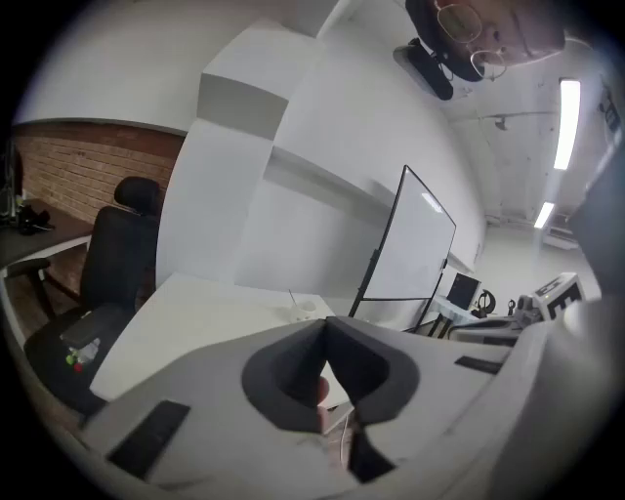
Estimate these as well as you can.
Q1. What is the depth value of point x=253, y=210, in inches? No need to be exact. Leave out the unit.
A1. 30

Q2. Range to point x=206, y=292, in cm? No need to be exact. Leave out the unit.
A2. 50

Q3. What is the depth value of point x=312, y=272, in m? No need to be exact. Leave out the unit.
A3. 0.99

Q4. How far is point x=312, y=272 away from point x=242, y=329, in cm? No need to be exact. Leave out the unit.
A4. 63

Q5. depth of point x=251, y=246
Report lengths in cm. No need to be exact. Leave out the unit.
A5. 81

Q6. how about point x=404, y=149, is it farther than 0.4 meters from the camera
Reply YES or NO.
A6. YES

